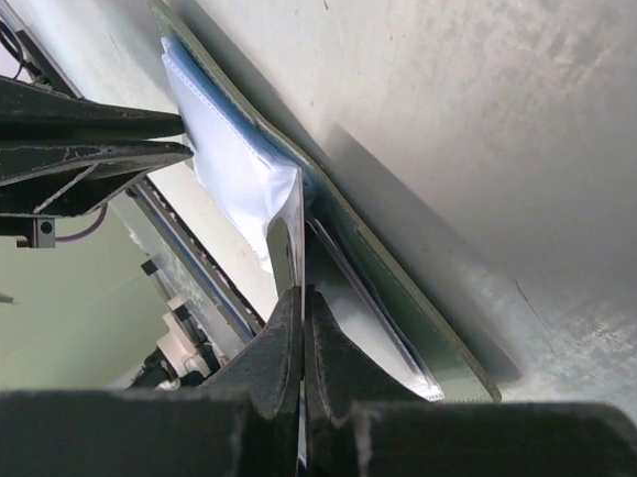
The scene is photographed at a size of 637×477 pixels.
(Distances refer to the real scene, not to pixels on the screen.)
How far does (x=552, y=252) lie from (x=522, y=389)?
0.165 feet

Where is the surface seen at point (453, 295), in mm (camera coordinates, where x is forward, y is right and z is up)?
(120, 34, -14)

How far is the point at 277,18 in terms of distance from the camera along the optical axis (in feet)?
0.37

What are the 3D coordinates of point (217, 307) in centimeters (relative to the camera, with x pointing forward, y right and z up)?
(50.3, -10.8, -7.3)

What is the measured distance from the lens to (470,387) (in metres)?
0.13

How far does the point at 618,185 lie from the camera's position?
0.07 meters

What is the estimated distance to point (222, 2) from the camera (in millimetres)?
130

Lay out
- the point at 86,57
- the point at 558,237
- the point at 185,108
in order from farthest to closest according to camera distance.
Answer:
the point at 86,57
the point at 185,108
the point at 558,237

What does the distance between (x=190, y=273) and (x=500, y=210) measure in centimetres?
44.6

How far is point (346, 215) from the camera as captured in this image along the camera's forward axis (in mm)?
134

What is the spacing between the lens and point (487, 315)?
11.3cm

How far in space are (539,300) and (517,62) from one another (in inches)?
1.91

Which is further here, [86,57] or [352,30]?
[86,57]

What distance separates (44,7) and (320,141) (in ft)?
1.11

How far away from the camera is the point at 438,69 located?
0.08 m

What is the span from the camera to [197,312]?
754mm

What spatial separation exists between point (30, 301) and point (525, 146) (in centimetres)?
176.4

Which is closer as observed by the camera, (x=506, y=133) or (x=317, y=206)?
(x=506, y=133)

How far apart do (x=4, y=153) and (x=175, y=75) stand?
6.9cm

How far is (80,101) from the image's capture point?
180 millimetres

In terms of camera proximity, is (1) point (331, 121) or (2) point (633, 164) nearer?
(2) point (633, 164)

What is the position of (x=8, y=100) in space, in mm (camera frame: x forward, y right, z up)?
(172, -115, 51)

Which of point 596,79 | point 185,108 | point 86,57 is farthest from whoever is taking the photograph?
point 86,57
